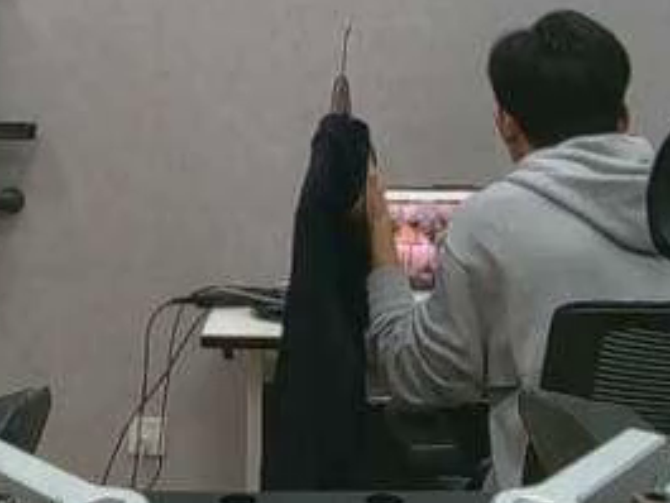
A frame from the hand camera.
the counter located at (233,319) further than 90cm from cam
Yes.
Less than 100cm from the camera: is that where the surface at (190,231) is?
No.
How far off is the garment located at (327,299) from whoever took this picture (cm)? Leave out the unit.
132.6
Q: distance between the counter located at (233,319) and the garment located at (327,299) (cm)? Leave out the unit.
65.3
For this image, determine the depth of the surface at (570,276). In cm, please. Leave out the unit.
124.8
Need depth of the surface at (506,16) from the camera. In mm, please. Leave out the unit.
2260
